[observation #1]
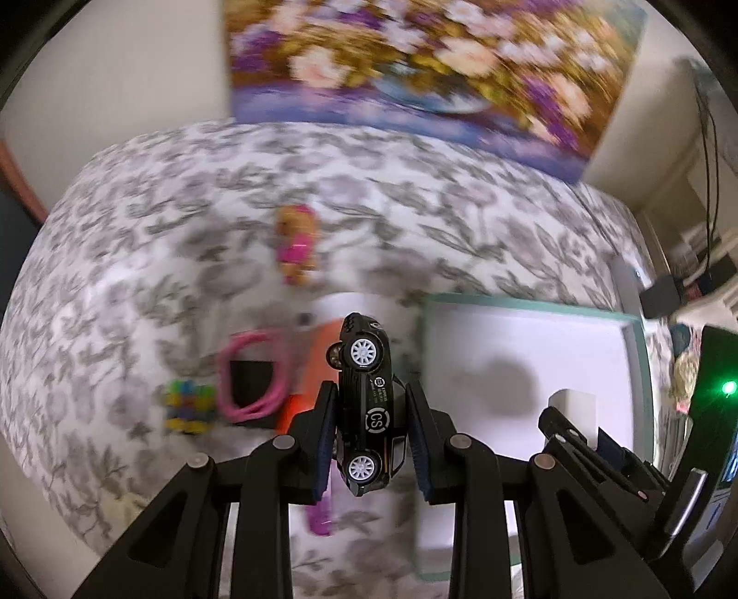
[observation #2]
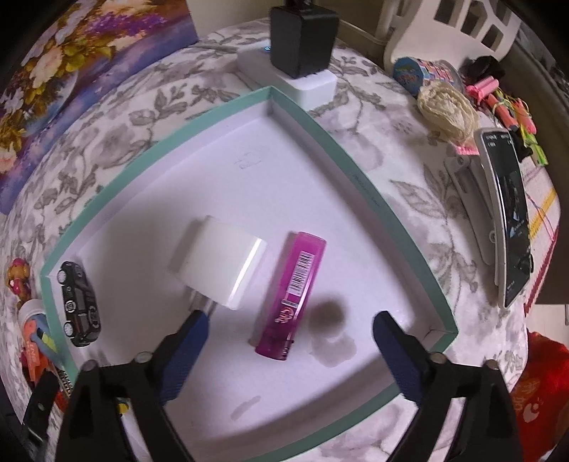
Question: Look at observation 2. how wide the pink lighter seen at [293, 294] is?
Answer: 2.0 centimeters.

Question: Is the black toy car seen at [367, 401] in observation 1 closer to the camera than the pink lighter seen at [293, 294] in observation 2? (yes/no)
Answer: Yes.

